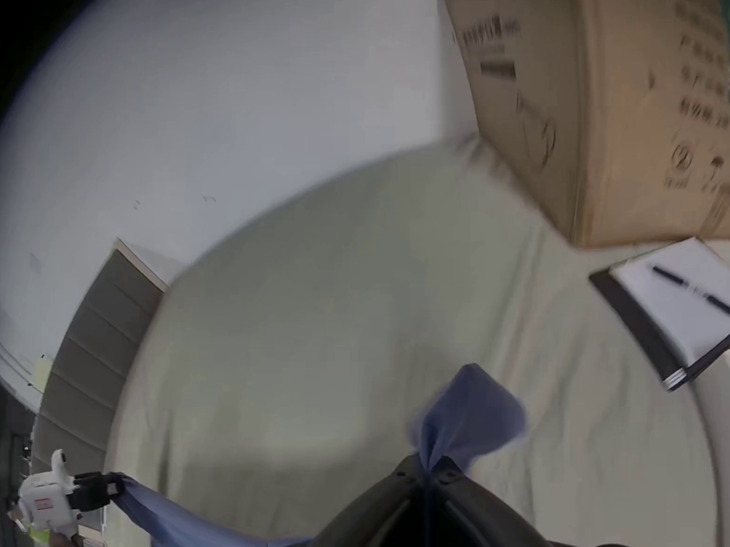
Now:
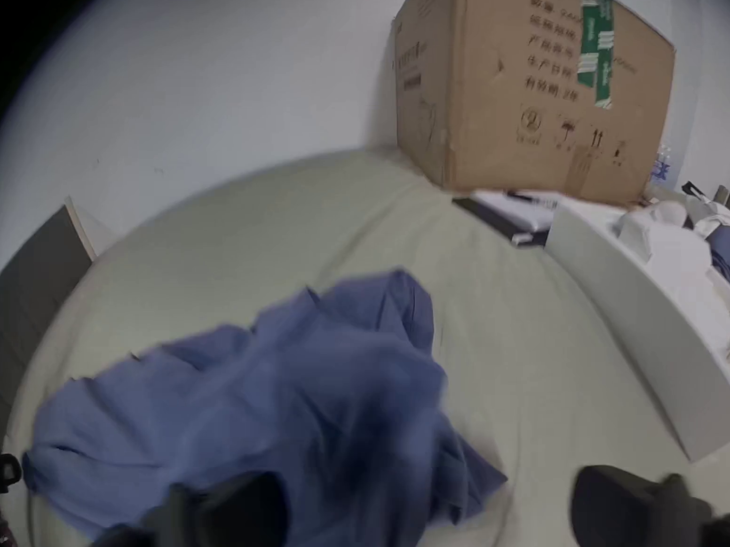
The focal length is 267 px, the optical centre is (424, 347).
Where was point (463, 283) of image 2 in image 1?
[610, 470]
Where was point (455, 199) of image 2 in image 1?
[592, 274]
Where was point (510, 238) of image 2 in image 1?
[662, 377]
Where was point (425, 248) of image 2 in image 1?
[574, 404]
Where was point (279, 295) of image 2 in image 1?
hidden
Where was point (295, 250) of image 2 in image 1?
[416, 391]
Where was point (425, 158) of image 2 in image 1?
[537, 181]
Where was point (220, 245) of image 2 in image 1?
[311, 345]
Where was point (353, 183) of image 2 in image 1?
[455, 228]
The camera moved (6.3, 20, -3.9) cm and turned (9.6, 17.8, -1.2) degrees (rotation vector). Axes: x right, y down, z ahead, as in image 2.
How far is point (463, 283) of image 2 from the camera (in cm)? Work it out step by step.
Same point in image 1: (610, 470)
Lens distortion: too large to triangulate
Estimated depth ≈ 23.8 cm
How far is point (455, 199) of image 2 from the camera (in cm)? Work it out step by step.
Same point in image 1: (592, 274)
Lens distortion: too large to triangulate
Estimated depth ≈ 37.5 cm
